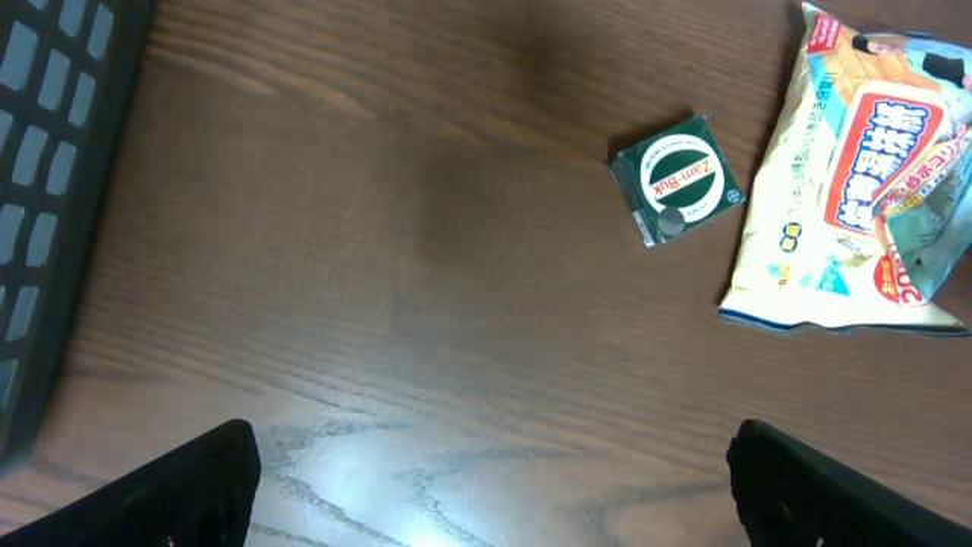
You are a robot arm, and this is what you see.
Operator: In this image, is the snack bag near (858,222) less than 0.6 meters from the tips of the fingers?
Robot: Yep.
Operator: Compute the distance along the gripper's forward axis from the finger tips to the green pack. Reply in plain English.
Robot: The remaining forward travel before the fingers are even with the green pack is 0.230 meters.
Operator: Could you work out how far sideways the hand has to go to line up with the green pack? Reply in plain English.
Robot: In the left-right direction, the green pack is displaced from the claw by 0.114 meters right.
